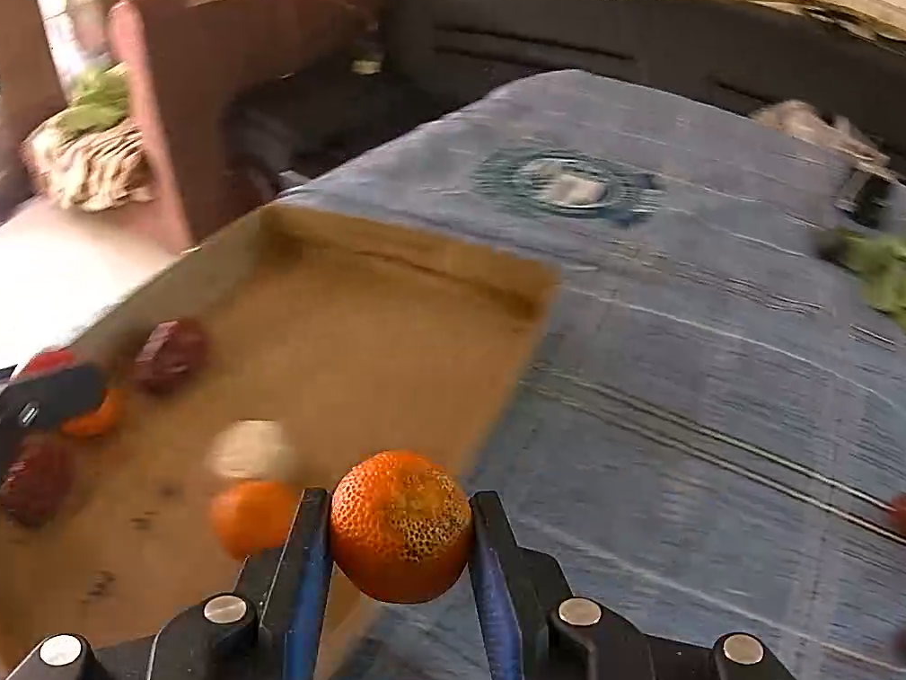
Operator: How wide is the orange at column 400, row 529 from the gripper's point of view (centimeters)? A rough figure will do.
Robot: 3 cm
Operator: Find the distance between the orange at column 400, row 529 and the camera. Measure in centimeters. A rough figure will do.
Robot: 10 cm
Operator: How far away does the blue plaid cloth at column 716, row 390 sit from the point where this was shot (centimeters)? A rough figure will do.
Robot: 26 cm
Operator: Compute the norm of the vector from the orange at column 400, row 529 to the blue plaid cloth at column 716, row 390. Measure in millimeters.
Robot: 232 mm
